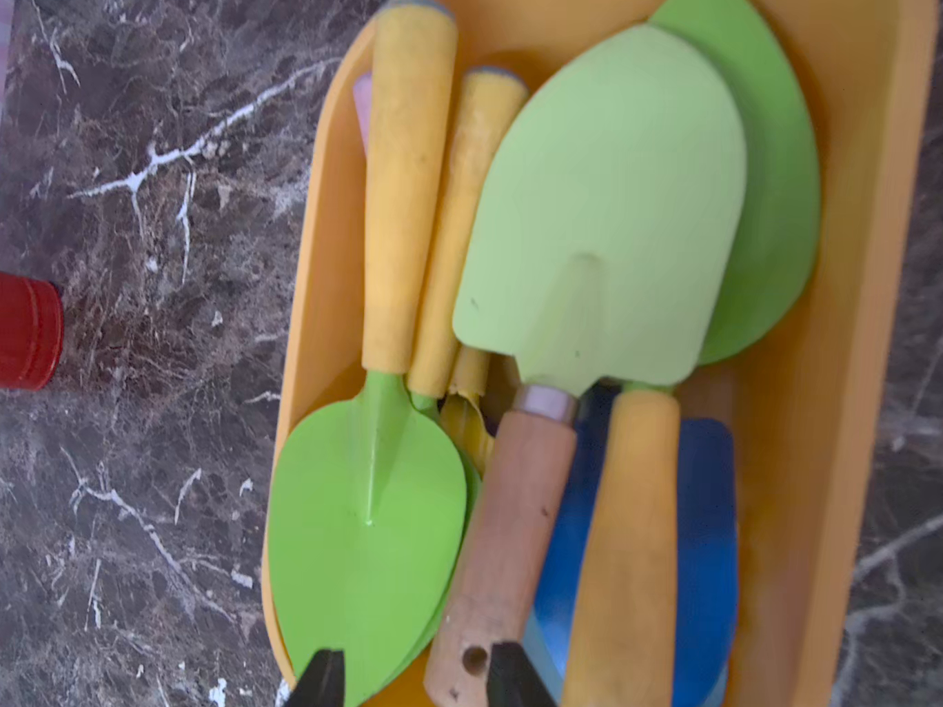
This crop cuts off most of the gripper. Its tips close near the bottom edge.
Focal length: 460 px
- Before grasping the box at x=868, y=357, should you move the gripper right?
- Yes
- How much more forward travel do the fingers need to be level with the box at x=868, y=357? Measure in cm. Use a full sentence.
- For the fingertips to be even with the box at x=868, y=357, the arm must advance 2.9 cm.
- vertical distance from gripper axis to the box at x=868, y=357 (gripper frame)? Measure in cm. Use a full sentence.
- The gripper's vertical error to the box at x=868, y=357, expressed in its own frame, is 5.4 cm up.
